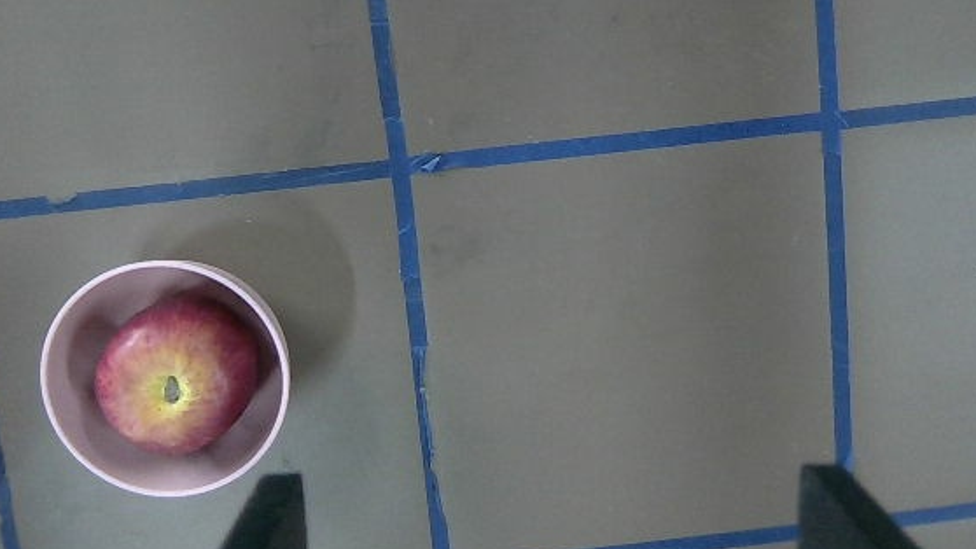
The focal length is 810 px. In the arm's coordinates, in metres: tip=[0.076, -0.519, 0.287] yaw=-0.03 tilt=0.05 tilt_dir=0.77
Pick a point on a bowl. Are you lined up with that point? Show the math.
Bowl: at (123, 291)
Spot straight below the gripper: (494, 267)
Offset right in the image ≈ -0.191 m
Offset up in the image ≈ -0.002 m
Image right, in the arm's axes = (cos(yaw), sin(yaw)) = (cos(-0.03), sin(-0.03)) = (1.000, -0.030)
Image up, in the arm's axes = (-sin(yaw), cos(yaw)) = (0.030, 1.000)
Move = offset right · image right + offset up · image up = -0.191 · (1.000, -0.030) + (-0.002) · (0.030, 1.000) = (-0.191, 0.004) m
Goal = tip + move = (0.076, -0.519) + (-0.191, 0.004) = (-0.115, -0.515) m
Distance to move = √((-0.191)² + 0.004²) = 0.191 m
Lined up (within 0.02 m)? 0.191 ≥ 0.02, so no
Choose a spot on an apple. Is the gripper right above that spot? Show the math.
Apple: at (177, 368)
Spot straight below the gripper: (494, 267)
Offset right in the image ≈ -0.152 m
Offset up in the image ≈ -0.033 m
Image right, in the arm's axes = (cos(yaw), sin(yaw)) = (cos(-0.03), sin(-0.03)) = (1.000, -0.030)
Image up, in the arm's axes = (-sin(yaw), cos(yaw)) = (0.030, 1.000)
Move = offset right · image right + offset up · image up = -0.152 · (1.000, -0.030) + (-0.033) · (0.030, 1.000) = (-0.153, -0.028) m
Goal = tip + move = (0.076, -0.519) + (-0.153, -0.028) = (-0.077, -0.547) m
Distance to move = √((-0.153)² + (-0.028)²) = 0.156 m
Lined up (within 0.02 m)? 0.156 ≥ 0.02, so no
